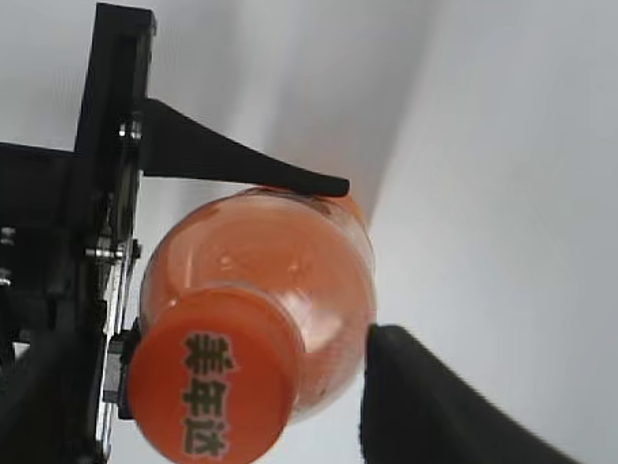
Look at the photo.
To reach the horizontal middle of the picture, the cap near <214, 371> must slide right.
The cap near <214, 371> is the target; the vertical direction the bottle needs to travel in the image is down.
